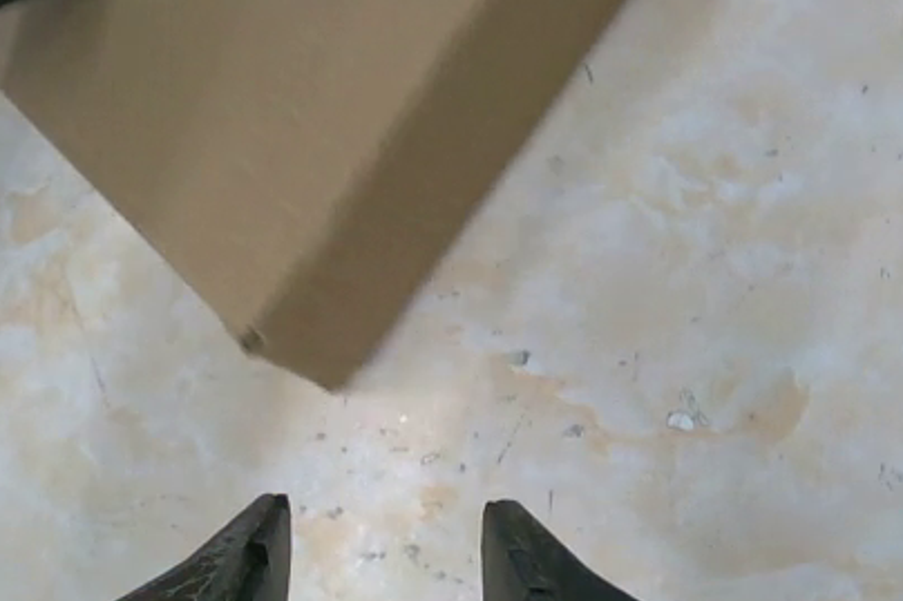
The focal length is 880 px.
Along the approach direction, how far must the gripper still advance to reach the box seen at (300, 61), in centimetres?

17.4

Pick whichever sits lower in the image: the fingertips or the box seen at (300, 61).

the fingertips

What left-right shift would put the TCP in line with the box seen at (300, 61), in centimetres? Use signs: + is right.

-2.6

